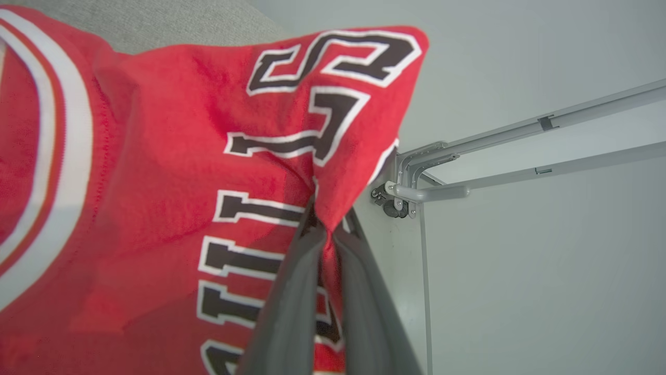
Query: Which is farther from the spot the photo was taken from, the surface at (75, 20) or the surface at (203, 21)? Answer in JSON.
Result: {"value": "surface at (203, 21)"}
Query: Under 31 cm from the camera, the surface at (227, 36)? Answer in JSON.
Result: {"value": true}
Query: Camera-to-surface at (199, 35) range in centimetres? No need to be exact. Answer in JSON.
Result: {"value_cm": 20}
Query: Distance between the surface at (75, 20) and the surface at (227, 36) please
(in centimetres) No need to be exact. Answer in JSON.
Result: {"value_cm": 10}
